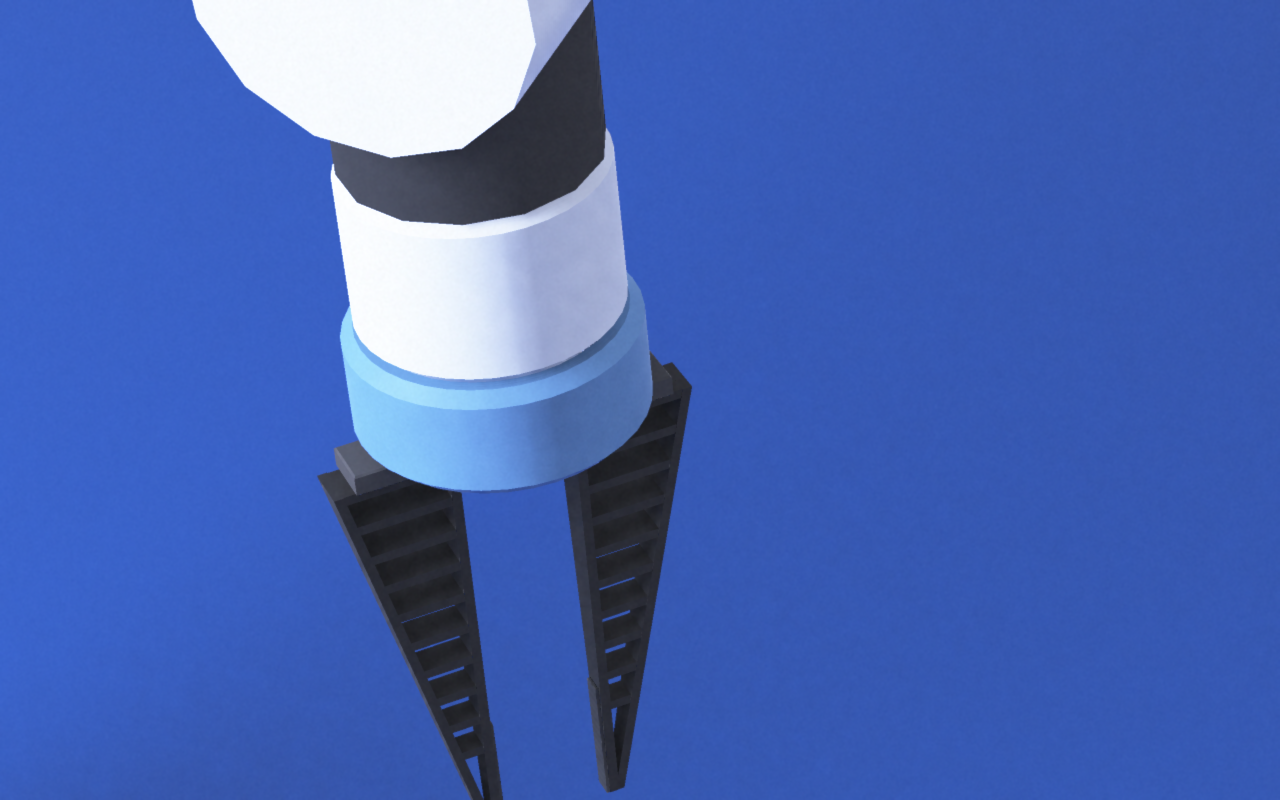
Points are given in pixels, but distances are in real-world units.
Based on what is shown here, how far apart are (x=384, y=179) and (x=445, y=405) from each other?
2.36 inches

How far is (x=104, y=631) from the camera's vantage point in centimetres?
150.2

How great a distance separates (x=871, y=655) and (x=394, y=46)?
695mm

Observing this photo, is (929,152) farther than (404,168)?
Yes

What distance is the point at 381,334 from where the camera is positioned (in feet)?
3.075

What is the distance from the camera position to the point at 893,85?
1808 mm

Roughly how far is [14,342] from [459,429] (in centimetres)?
72.3

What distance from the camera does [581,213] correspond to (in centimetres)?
92.0

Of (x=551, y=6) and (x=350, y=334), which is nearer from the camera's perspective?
(x=551, y=6)

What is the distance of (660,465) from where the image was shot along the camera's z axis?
100.2 cm

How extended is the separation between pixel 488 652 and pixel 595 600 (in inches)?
19.52

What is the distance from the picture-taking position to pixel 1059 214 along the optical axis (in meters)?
1.743

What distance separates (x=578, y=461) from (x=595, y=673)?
0.103m

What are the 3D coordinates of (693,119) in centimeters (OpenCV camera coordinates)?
(2.4, -12.7, 177.7)

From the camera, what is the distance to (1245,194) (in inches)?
69.45

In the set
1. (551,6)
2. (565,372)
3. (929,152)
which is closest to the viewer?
(551,6)

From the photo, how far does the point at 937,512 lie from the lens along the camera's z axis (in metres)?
1.588

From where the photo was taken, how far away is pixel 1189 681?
152.4 centimetres

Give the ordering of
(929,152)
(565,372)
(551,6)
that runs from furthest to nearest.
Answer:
1. (929,152)
2. (565,372)
3. (551,6)

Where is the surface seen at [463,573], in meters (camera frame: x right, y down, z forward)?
(-0.045, 0.044, 0.994)

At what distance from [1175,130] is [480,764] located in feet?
2.759

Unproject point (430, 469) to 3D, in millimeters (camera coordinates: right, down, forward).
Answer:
(-51, 17, 947)
